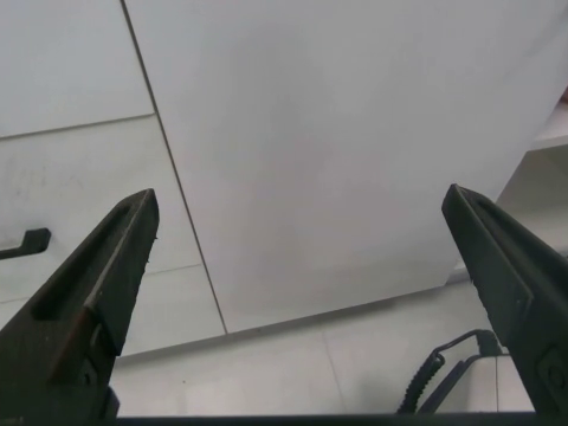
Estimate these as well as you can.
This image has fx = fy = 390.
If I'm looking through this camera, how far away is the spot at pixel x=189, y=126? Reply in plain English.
It's roughly 31 cm from the lens.
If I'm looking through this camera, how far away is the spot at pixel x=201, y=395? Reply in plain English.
It's roughly 68 cm from the lens.
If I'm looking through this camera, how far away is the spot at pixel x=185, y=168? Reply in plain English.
It's roughly 34 cm from the lens.
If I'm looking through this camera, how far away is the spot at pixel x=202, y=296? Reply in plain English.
It's roughly 53 cm from the lens.
